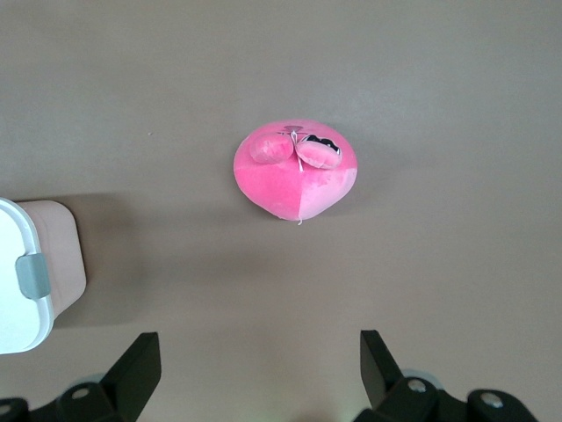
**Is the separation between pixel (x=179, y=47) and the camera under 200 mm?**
no

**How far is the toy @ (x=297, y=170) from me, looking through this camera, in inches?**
It's about 17.2 in away.

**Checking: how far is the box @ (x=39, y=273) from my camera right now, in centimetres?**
Looks like 49.1 cm.

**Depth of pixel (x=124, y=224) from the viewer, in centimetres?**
62.6 cm, roughly.

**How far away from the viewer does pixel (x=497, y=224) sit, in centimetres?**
I'd say 59.1 cm.

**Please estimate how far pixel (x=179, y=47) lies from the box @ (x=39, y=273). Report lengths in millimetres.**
I get 417 mm.

